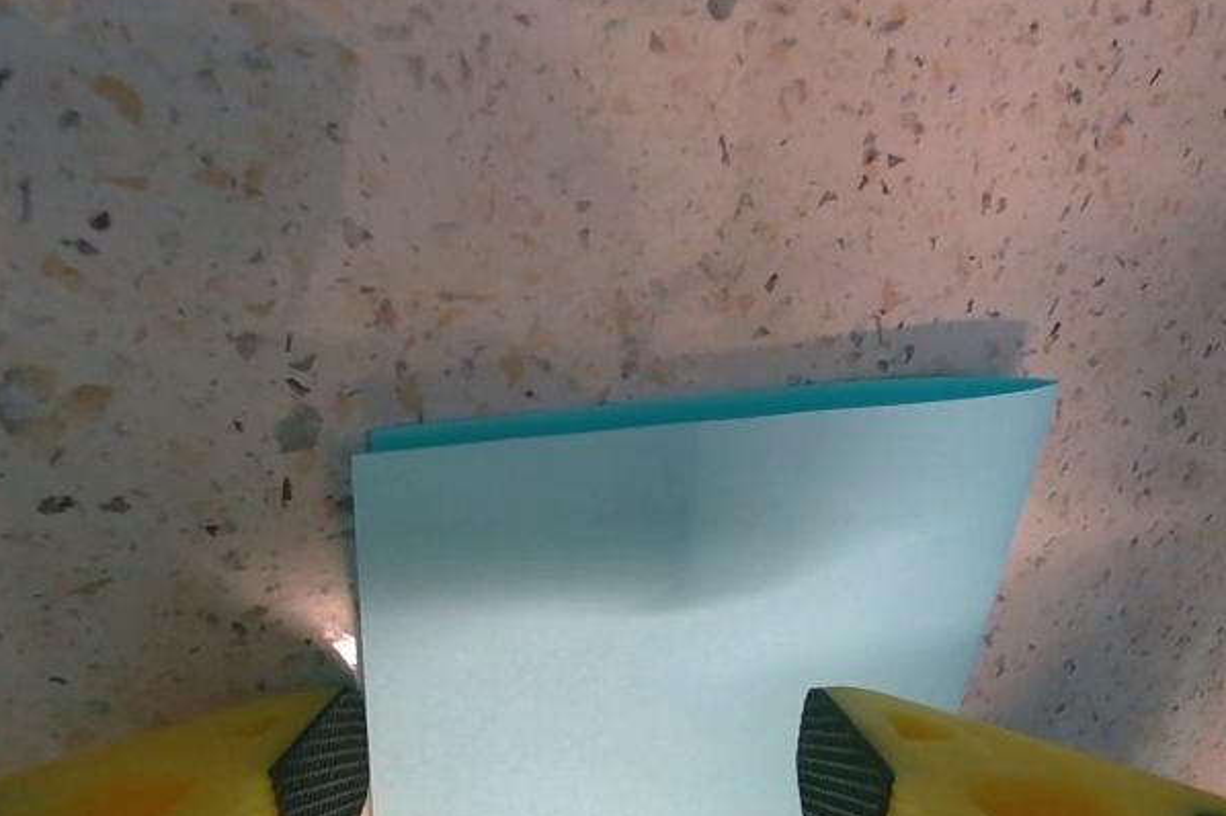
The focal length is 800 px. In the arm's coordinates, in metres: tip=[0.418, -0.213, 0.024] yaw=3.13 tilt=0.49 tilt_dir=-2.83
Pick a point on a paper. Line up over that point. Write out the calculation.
Paper: pixel (603, 616)
Going straight down, the gripper lands at: (542, 672)
Offset right in the picture ≈ 0.009 m
Offset up in the picture ≈ 0.006 m
Picture right, in the arm's axes = (cos(yaw), sin(yaw)) = (cos(3.13), sin(3.13)) = (-1.000, 0.012)
Picture up, in the arm's axes = (-sin(yaw), cos(yaw)) = (-0.012, -1.000)
Move = offset right × picture right + offset up × picture up = 0.009 × (-1.000, 0.012) + 0.006 × (-0.012, -1.000) = (-0.009, -0.006) m
Goal = tip + move = (0.418, -0.213) + (-0.009, -0.006) = (0.409, -0.219) m
Length of the move = √((-0.009)² + (-0.006)²) = 0.011 m
Lined up already (within 0.02 m)? 0.011 < 0.02, so yes
